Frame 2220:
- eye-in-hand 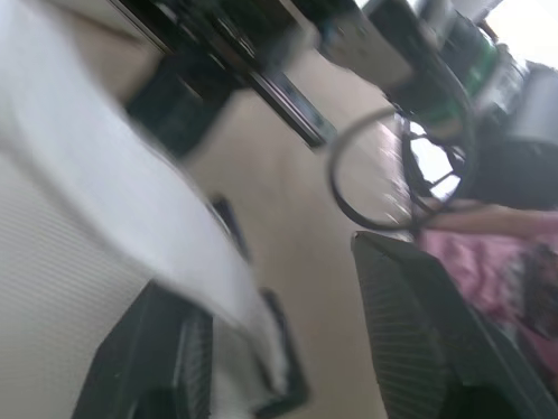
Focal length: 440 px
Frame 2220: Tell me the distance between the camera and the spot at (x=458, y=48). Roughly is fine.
25 centimeters
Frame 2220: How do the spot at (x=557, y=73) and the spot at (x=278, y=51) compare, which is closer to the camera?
The spot at (x=278, y=51)
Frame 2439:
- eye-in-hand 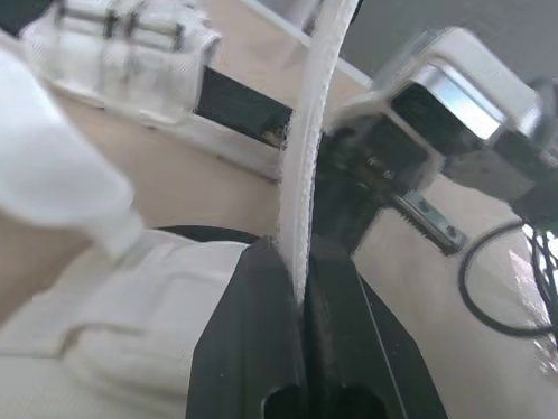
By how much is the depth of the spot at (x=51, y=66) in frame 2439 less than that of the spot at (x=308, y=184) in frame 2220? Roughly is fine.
6 centimeters
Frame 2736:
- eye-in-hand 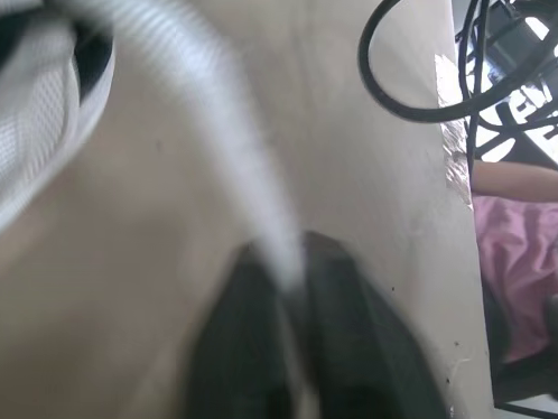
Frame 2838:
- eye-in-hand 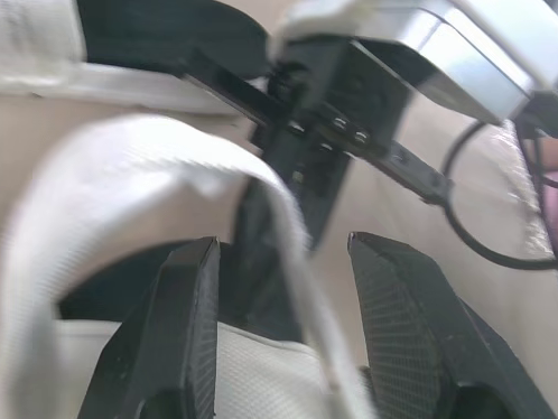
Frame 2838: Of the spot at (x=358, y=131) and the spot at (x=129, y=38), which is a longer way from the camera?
The spot at (x=129, y=38)
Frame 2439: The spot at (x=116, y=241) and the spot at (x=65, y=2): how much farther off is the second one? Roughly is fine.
9 centimeters
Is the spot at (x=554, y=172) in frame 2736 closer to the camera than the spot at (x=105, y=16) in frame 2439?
Nope
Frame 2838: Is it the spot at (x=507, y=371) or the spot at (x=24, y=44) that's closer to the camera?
The spot at (x=507, y=371)
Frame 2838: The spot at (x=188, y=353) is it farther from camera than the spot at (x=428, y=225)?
Nope
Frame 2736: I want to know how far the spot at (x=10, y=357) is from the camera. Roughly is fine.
8 centimeters
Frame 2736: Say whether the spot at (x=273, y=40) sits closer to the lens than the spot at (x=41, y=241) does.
Nope
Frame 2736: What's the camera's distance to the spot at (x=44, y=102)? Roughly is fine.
9 centimeters
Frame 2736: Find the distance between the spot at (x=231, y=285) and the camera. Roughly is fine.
8 centimeters
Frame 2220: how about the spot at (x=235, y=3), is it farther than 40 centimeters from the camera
Nope
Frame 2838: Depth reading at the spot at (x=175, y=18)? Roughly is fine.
25 centimeters
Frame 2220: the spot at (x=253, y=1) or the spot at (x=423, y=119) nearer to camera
The spot at (x=253, y=1)
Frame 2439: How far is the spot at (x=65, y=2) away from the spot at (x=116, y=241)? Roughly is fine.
17 centimeters
